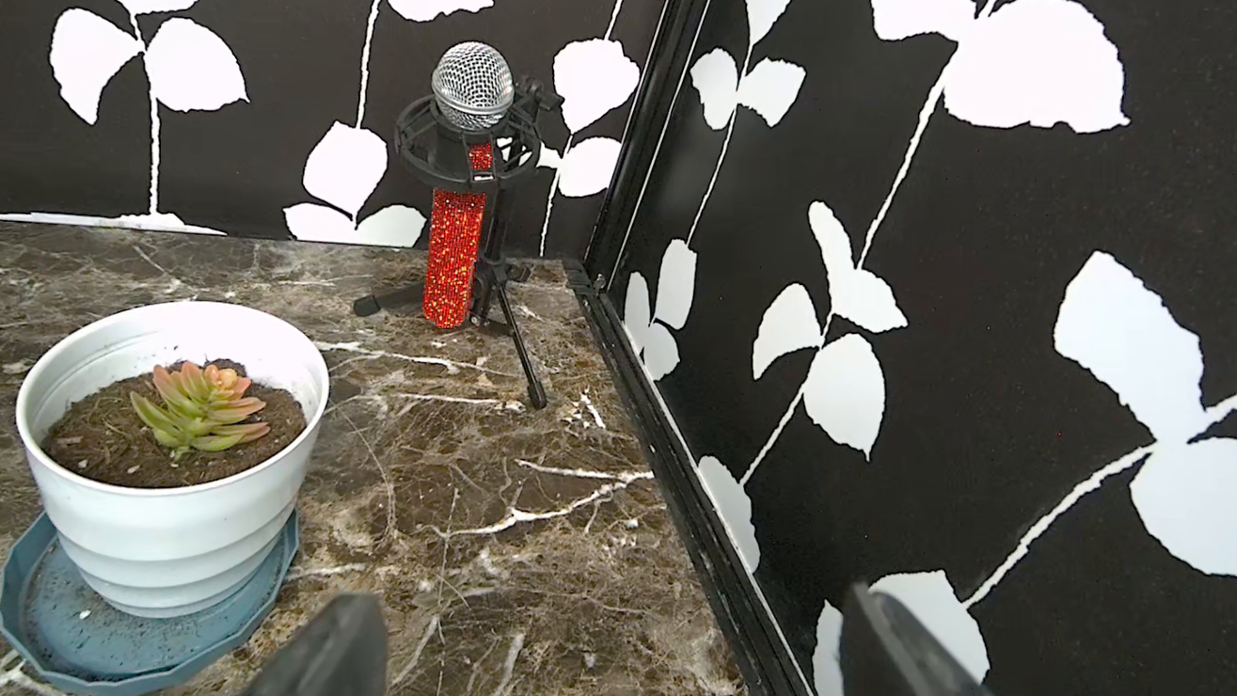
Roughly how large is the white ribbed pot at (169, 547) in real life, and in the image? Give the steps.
Actual span: about 15.1 cm
Opposite edges: (141, 307), (235, 588)
Apparent span = sqrt((235 - 141)^2 + (588 - 307)^2) = 296 px
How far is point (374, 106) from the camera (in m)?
0.619
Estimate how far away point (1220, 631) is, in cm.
27.4
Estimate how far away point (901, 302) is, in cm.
42.6
